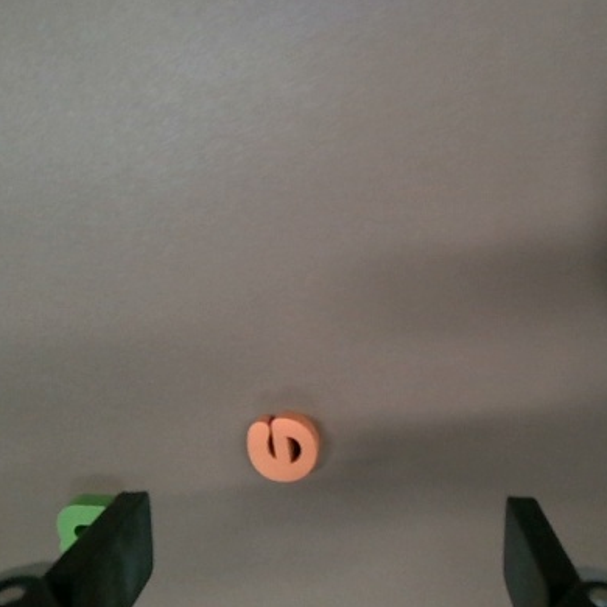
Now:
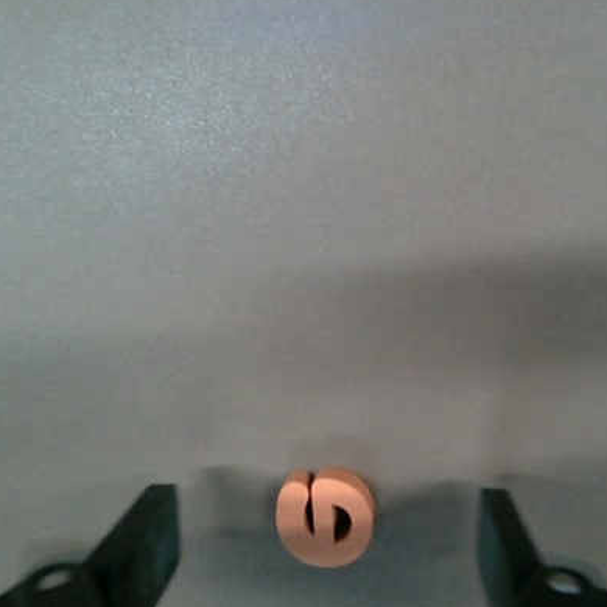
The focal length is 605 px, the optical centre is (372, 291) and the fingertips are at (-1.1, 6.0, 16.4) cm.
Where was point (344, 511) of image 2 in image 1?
[295, 440]
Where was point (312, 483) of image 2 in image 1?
[271, 422]
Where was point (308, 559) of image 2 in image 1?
[271, 475]
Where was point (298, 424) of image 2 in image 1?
[262, 380]
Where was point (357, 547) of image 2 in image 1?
[307, 465]
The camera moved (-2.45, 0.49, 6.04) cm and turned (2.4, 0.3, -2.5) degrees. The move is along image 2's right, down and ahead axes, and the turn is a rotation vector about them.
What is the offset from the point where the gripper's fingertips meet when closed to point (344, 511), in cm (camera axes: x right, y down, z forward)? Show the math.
Same point in image 1: (295, 440)
Lens distortion: small
With the camera's turn undone = (295, 440) rotated by (-2.4, -0.3, 2.5) degrees = (284, 464)
Shift in x = 284 - 344 = -60 px
Pixels from centre = 284 - 372 = -88 px
Depth = (focal length * move right - pixels from centre * move ahead) / shift = (605 * (-2.45) - (-88) * 6.04) / (-60) = (-1482.25 - (-531.52)) / (-60) = -950.73 / (-60) = 15.8 cm
Right of the camera = (x - centre x) * depth / focal length = (344 - 372) * 15.8 / 605 = -0.7 cm
Down from the camera = (y - centre y) * depth / focal length = (511 - 291) * 15.8 / 605 = 5.7 cm
From the fingertips = (right, down, depth) - fingertips = (-0.7, 5.7, 15.8) - (-1.1, 6.0, 16.4) = (0.4, -0.3, -0.6) cm
Is that point where the fingertips would close? yes
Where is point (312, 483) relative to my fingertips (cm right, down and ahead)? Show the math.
Same point in image 1: (271, 422)
Lens distortion: small
With the camera's turn undone = (271, 422) rotated by (-2.4, -0.3, 2.5) degrees = (260, 444)
Shift in x = 260 - 312 = -52 px
Pixels from centre = 260 - 372 = -112 px
Depth = (focal length * move right - pixels from centre * move ahead) / shift = (605 * (-2.45) - (-112) * 6.04) / (-52) = (-1482.25 - (-676.48)) / (-52) = -805.77 / (-52) = 15.5 cm
Right of the camera = (x - centre x) * depth / focal length = (312 - 372) * 15.5 / 605 = -1.5 cm
Down from the camera = (y - centre y) * depth / focal length = (483 - 291) * 15.5 / 605 = 4.9 cm
From the fingertips = (right, down, depth) - fingertips = (-1.5, 4.9, 15.5) - (-1.1, 6.0, 16.4) = (-0.4, -1.1, -0.9) cm
Is that point where the fingertips would close? maybe
